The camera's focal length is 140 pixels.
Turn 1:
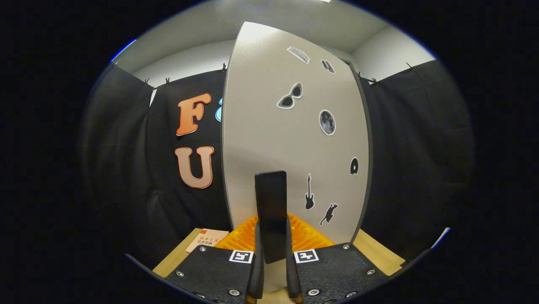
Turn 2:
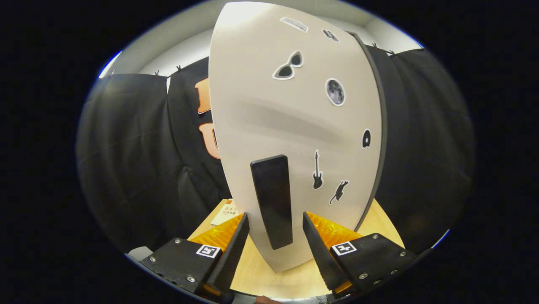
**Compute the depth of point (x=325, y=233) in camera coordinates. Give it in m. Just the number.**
0.09

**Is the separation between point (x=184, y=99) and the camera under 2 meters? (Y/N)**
Y

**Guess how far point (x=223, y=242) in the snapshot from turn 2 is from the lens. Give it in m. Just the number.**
0.08

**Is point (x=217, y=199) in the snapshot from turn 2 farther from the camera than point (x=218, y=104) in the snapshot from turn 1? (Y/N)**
Y

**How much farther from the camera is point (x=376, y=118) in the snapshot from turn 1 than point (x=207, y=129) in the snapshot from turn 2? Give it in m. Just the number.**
0.11

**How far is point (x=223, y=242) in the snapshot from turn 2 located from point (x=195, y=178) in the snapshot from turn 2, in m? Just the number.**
0.95

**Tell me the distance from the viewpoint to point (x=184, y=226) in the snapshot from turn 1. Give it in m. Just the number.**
0.74

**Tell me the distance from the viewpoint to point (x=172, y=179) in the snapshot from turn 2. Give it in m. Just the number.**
0.80

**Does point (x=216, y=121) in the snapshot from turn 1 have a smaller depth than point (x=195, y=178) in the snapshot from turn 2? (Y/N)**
Y

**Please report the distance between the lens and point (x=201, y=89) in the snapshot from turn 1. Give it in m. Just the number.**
0.76

